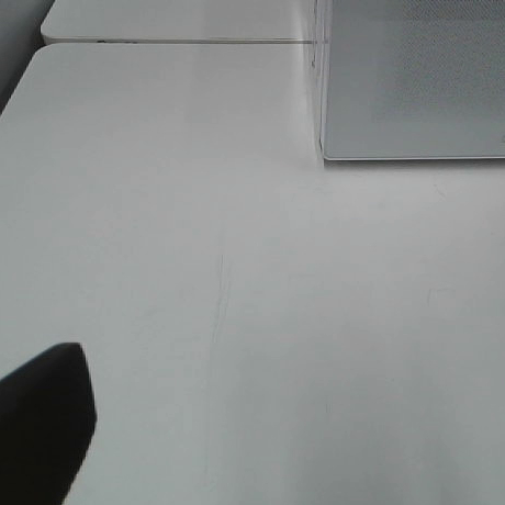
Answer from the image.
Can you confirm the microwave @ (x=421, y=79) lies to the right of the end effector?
yes

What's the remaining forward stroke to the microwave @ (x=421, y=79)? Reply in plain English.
The approach-axis offset between the TCP and the microwave @ (x=421, y=79) is 387 mm.

